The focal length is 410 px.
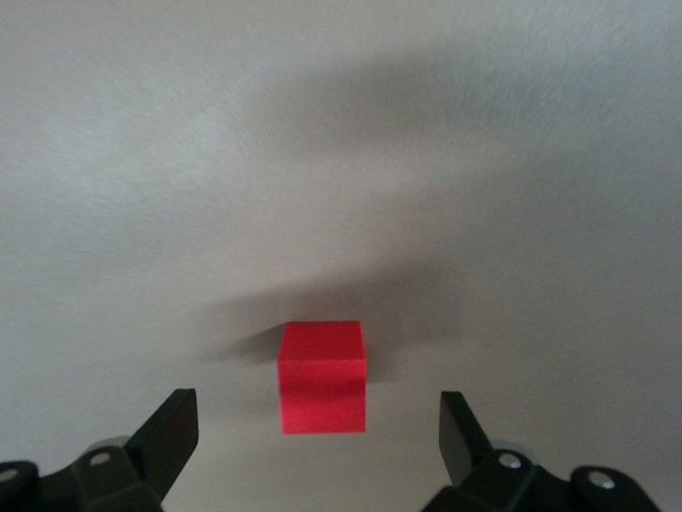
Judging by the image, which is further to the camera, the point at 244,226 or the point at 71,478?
the point at 244,226

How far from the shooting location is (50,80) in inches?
5.94

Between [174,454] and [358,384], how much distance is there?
0.220ft

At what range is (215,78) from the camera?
151mm

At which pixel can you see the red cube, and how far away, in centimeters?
[324,380], 15.7 centimeters

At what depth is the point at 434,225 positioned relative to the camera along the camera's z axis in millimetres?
168

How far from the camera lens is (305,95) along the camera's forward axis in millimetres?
153

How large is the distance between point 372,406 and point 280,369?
6.0 centimetres

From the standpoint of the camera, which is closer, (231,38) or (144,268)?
(231,38)

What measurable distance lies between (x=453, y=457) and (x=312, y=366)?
57mm

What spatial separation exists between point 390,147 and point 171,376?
0.140 meters

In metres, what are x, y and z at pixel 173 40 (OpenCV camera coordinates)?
(-0.061, -0.079, 0.147)

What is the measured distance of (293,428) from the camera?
16.2 centimetres

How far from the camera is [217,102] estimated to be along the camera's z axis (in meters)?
0.154

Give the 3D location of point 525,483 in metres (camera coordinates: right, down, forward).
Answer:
(0.043, 0.052, 0.096)

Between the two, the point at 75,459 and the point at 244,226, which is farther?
the point at 75,459

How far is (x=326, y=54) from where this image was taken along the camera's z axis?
0.488 feet

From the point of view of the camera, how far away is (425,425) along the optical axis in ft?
0.645
